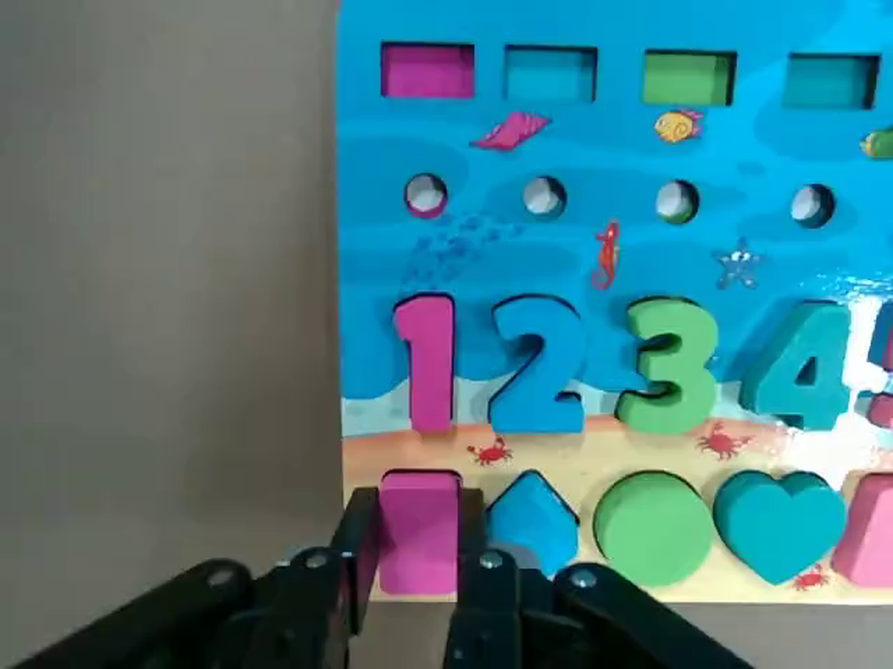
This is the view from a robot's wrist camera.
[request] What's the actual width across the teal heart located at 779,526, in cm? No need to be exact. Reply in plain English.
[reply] Width-wise, the teal heart located at 779,526 comes in at 4 cm.
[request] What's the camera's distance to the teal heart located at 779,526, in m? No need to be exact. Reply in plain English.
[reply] The teal heart located at 779,526 appears at a camera distance of 0.16 m.
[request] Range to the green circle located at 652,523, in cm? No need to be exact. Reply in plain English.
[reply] The estimated depth of the green circle located at 652,523 from the camera is 16 cm.
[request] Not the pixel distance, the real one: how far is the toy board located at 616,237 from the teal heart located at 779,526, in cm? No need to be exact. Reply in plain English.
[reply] From the toy board located at 616,237 to the teal heart located at 779,526 it is 10 cm.
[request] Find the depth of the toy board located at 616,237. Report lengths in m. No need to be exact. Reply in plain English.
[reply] The distance from the camera to the toy board located at 616,237 is 0.15 m.
